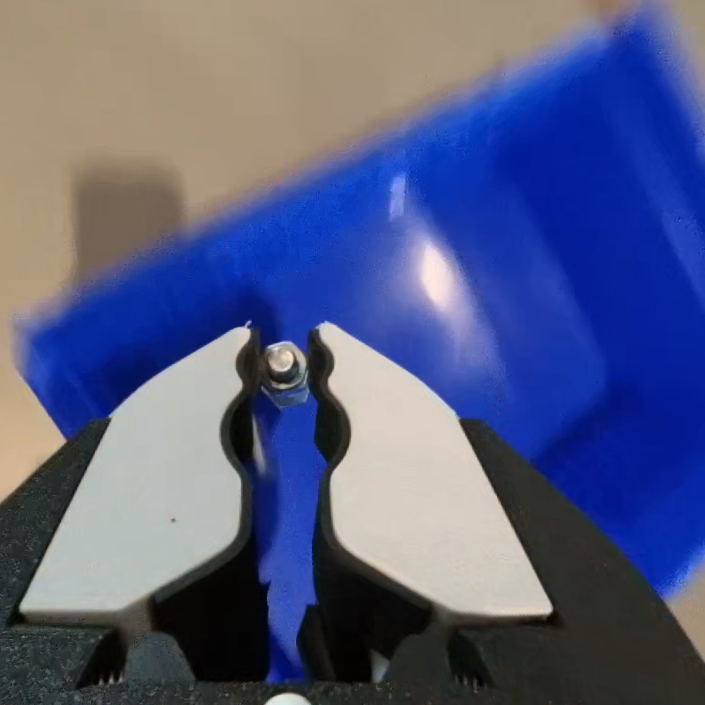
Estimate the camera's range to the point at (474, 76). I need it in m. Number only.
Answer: 0.328
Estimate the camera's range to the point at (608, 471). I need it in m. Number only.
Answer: 0.295
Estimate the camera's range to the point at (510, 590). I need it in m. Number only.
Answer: 0.066
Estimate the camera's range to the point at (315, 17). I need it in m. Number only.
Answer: 0.287
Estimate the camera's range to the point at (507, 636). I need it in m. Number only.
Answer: 0.061
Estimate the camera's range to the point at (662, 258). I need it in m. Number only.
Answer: 0.288
